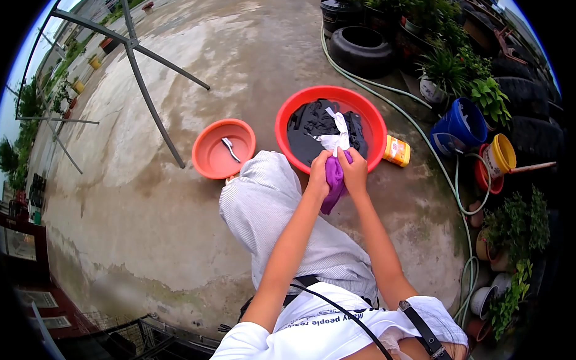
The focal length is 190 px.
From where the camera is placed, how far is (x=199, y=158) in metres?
0.992

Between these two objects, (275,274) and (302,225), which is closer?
(275,274)

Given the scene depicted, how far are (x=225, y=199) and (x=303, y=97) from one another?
80.5 cm

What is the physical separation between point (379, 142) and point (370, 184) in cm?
23.5

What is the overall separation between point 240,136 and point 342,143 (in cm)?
57.5

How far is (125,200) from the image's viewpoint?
106.8 cm

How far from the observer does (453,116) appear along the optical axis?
0.745 metres

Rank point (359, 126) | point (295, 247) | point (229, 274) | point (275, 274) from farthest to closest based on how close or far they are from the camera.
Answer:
point (359, 126)
point (229, 274)
point (295, 247)
point (275, 274)

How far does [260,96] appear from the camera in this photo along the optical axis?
123.0 centimetres

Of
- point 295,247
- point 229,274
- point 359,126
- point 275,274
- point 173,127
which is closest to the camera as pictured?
point 275,274

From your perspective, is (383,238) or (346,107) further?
(346,107)

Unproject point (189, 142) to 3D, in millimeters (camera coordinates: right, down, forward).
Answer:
(-656, -252, 1138)

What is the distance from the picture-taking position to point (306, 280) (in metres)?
0.402

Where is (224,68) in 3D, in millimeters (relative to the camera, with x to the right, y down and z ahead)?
(-540, -958, 1360)

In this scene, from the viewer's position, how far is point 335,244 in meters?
0.438

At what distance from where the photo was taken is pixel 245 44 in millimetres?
1491

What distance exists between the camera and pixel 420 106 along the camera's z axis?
43.01 inches

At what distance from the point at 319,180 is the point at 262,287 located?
25.1 centimetres

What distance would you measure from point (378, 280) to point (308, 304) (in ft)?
0.542

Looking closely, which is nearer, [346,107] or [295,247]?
[295,247]

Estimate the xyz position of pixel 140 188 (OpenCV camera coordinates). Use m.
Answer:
(-1.062, 0.063, 1.070)

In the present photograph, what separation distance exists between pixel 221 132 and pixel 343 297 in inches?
40.80

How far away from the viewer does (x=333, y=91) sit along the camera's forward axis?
101.1 cm
